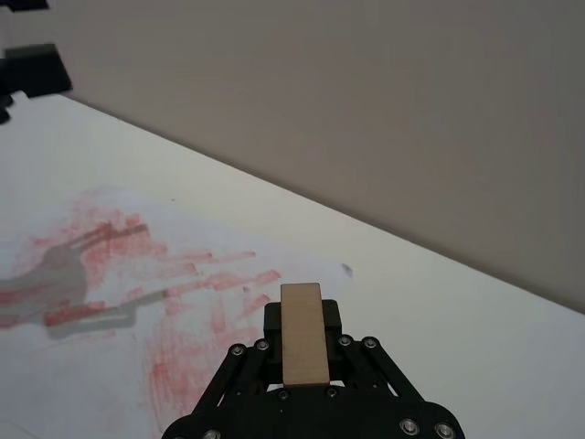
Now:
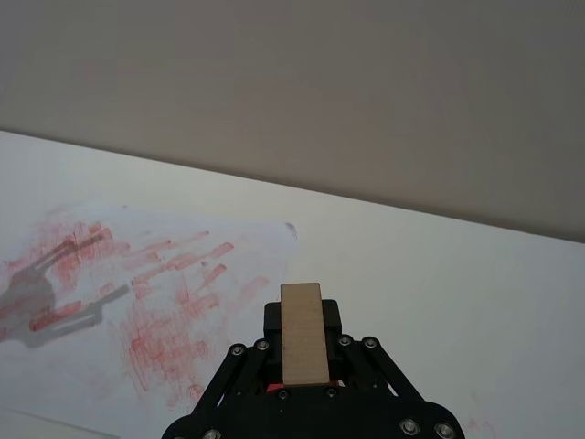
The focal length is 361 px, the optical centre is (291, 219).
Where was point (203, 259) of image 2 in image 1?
[245, 284]
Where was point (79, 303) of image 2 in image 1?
[102, 304]
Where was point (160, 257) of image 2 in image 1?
[198, 271]
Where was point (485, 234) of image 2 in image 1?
[569, 329]
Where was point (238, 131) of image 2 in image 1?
[305, 150]
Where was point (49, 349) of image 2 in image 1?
[61, 353]
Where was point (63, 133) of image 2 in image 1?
[116, 109]
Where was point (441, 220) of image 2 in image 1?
[516, 300]
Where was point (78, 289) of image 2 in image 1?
[103, 287]
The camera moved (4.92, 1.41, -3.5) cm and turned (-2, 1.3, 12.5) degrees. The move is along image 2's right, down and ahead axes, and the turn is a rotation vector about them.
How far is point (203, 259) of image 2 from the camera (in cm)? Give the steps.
Same point in image 1: (245, 284)
Lens distortion: small
Corrected for the turn = (245, 284) rotated by (2, -1.3, -12.5) degrees = (251, 281)
Disparity in x = 251 - 203 = 48 px
Pixels from centre = 251 - 291 = -40 px
Depth = (focal length * move right - pixels from centre * move ahead) / disparity = (361 * 4.92 - (-40) * (-3.5)) / 48 = (1776.12 - 140) / 48 = 1636.12 / 48 = 34.1 cm
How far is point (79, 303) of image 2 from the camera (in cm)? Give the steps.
Same point in image 1: (102, 304)
Lens distortion: small
Corrected for the turn = (102, 304) rotated by (2, -1.3, -12.5) degrees = (115, 332)
Disparity in x = 115 - 79 = 36 px
Pixels from centre = 115 - 291 = -176 px
Depth = (focal length * move right - pixels from centre * move ahead) / disparity = (361 * 4.92 - (-176) * (-3.5)) / 36 = (1776.12 - 616) / 36 = 1160.12 / 36 = 32.2 cm
